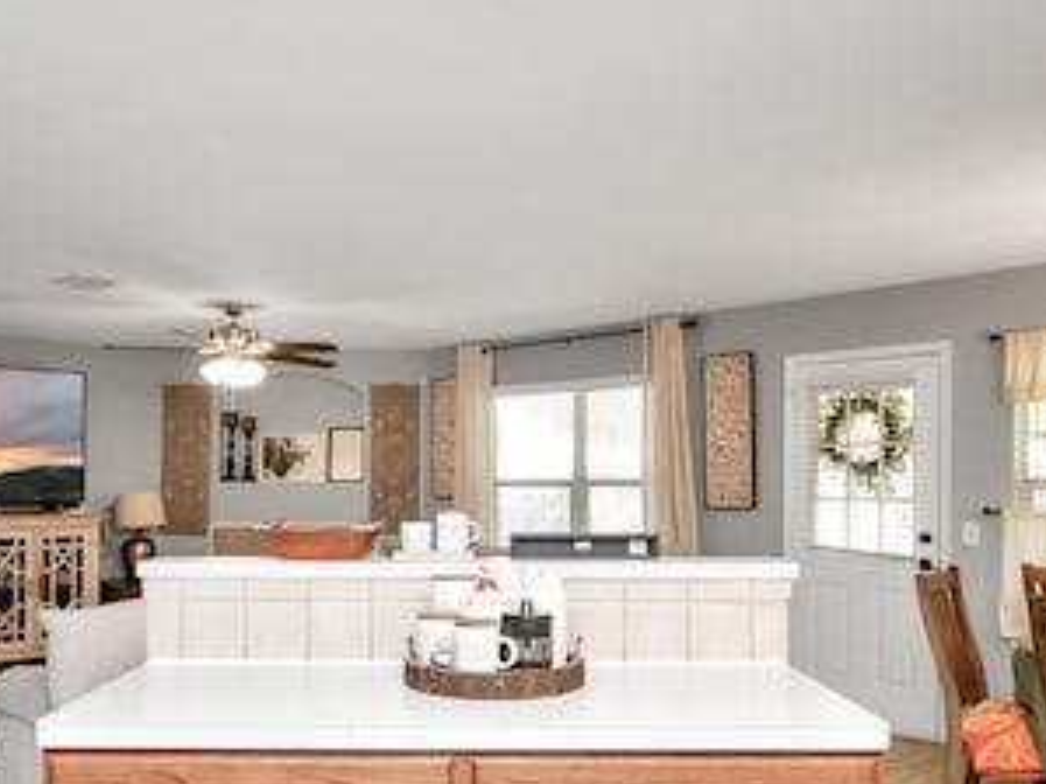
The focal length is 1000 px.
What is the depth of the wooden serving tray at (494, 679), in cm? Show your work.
Opposite edges: (403, 680), (585, 679)
True size ≈ 35.5 cm
Apparent size = √((585 - 403)² + (680 - 679)²) = 182 px
Distance from the camera = focal length × true size / apparent size = 1000 × 35.5 / 182 = 195.1 cm
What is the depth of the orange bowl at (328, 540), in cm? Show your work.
Opposite edges: (268, 543), (376, 541)
True size ≈ 27.3 cm
Apparent size = √((376 - 268)² + (543 - 541)²) = 108 px
Distance from the camera = focal length × true size / apparent size = 1000 × 27.3 / 108 = 252.8 cm
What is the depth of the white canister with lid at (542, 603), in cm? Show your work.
Opposite edges: (545, 573), (549, 664)
True size ≈ 19.2 cm
Apparent size = √((549 - 545)² + (664 - 573)²) = 91 px
Distance from the camera = focal length × true size / apparent size = 1000 × 19.2 / 91 = 211.0 cm
